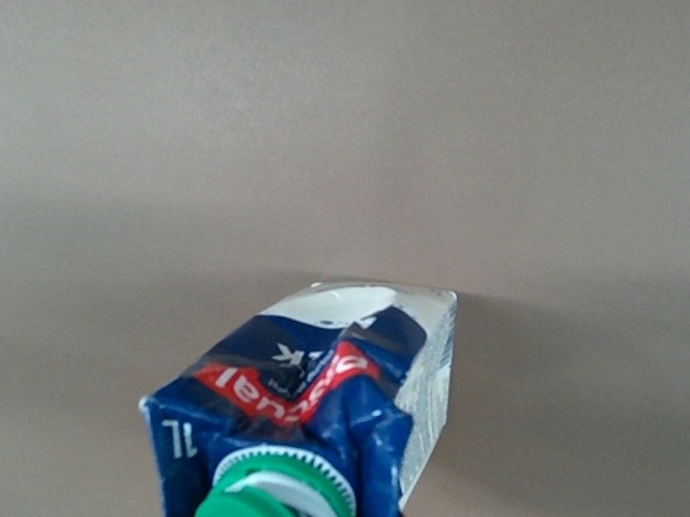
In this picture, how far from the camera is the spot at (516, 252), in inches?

About 10.7 in.

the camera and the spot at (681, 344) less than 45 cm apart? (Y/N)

Y.

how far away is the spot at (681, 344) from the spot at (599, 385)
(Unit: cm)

About 4.0 cm.

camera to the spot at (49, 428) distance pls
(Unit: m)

About 0.353 m.

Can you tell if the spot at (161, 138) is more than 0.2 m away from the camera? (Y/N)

Y.

